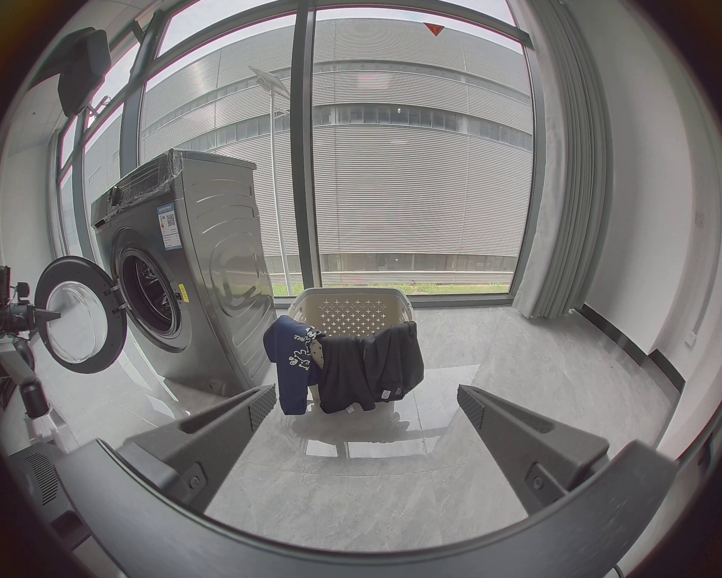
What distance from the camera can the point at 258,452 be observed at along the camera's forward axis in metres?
0.463

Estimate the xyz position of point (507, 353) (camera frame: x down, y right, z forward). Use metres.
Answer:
(0.331, 0.748, 0.836)

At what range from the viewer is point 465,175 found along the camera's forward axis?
0.994 metres

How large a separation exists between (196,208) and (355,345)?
552 mm

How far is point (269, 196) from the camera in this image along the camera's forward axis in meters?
1.020

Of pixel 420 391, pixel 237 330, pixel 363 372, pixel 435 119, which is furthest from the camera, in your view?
pixel 435 119

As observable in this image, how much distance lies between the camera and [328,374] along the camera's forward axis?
52.7 cm

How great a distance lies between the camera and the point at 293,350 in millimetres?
493

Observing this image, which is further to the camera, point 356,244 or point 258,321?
point 356,244

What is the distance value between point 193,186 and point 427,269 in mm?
1250

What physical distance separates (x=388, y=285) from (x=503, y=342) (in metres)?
0.783

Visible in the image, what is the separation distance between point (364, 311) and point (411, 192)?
758 mm

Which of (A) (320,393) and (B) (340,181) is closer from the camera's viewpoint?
(A) (320,393)

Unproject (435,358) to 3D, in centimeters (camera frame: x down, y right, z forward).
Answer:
(32.8, 34.5, 85.3)

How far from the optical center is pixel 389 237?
1.166m

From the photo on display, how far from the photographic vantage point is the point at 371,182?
3.363 ft

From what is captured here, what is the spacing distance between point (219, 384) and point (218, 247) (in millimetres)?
497

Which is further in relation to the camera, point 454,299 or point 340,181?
point 454,299

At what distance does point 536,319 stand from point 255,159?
2061mm

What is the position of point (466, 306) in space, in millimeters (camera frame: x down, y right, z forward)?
(126, 736, 1270)

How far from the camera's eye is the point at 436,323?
1.112m

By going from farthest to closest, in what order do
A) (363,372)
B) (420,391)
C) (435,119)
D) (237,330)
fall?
(435,119), (420,391), (237,330), (363,372)

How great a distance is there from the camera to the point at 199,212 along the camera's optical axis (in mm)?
395
